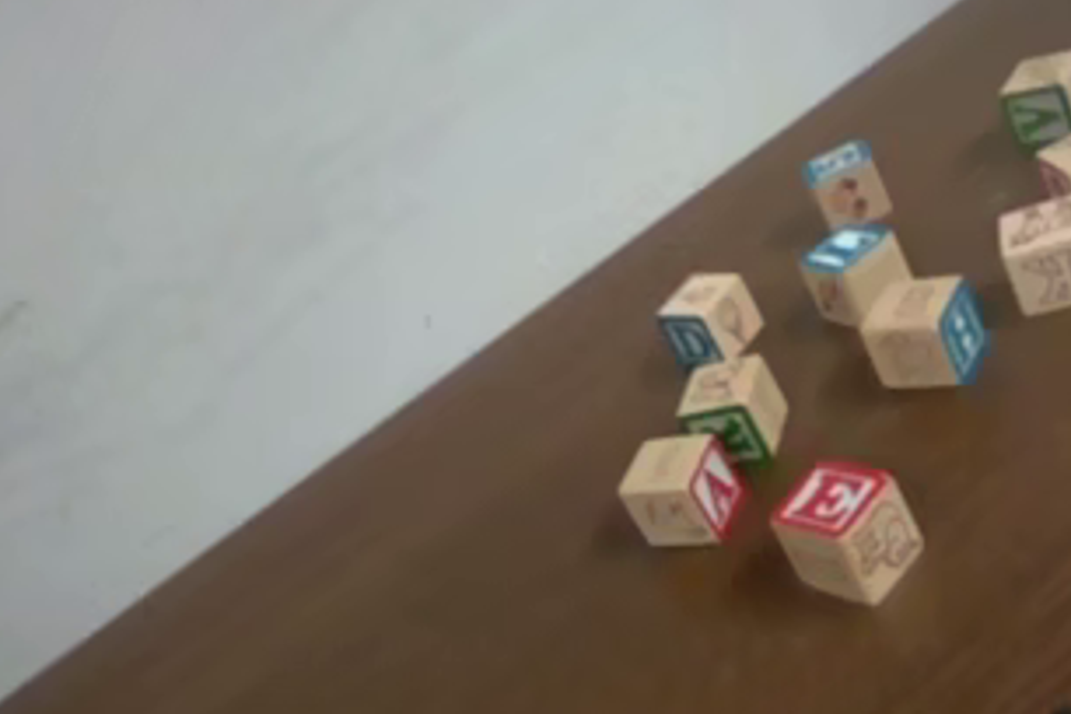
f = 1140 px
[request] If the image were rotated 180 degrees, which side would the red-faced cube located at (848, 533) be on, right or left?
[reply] Left
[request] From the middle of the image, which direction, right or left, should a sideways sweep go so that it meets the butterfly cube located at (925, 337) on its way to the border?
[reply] Right
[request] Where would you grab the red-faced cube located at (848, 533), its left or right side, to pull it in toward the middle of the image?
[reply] Left
